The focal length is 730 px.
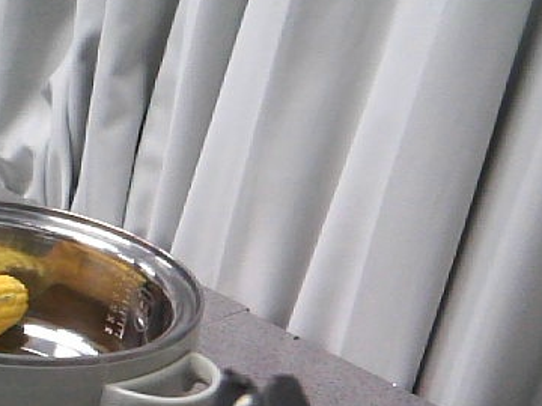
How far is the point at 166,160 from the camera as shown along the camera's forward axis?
2.876 ft

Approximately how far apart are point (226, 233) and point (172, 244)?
9.2 centimetres

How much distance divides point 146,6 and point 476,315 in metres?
0.516

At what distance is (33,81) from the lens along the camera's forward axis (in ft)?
3.328

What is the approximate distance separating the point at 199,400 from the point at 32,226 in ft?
0.783

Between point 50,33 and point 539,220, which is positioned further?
point 50,33

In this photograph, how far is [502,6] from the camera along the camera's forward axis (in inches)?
26.03

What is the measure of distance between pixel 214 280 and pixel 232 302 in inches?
1.48

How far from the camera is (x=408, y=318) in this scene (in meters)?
0.729

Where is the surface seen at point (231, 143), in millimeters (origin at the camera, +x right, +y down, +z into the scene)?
(-44, -66, 816)

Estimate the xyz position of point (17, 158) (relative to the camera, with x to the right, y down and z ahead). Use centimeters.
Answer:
(-33.9, -5.9, 98.8)

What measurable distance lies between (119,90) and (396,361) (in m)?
0.458

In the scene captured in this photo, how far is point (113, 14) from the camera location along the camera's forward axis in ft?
2.881

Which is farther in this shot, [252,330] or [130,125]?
[130,125]

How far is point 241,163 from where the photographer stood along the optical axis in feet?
2.648

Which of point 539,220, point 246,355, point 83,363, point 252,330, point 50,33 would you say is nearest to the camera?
point 83,363

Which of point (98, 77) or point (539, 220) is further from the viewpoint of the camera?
point (98, 77)

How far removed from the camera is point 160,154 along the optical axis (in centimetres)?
89.8

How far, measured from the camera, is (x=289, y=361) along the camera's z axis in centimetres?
72.5

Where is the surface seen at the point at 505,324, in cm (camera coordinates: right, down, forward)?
(21.8, 11.3, 68.9)

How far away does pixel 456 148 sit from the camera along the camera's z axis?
688mm

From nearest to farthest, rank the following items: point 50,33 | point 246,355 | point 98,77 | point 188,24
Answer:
point 246,355 < point 188,24 < point 98,77 < point 50,33

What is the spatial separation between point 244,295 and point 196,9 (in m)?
0.324
